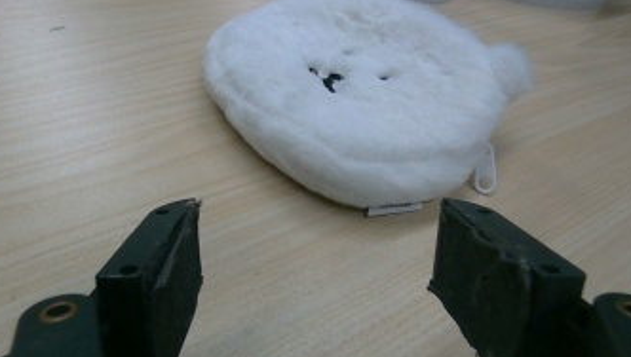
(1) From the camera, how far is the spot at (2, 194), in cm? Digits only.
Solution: 14.3
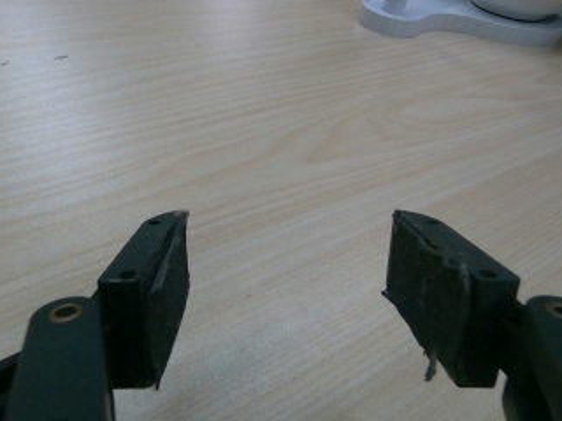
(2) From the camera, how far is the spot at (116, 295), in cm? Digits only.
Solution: 6.7
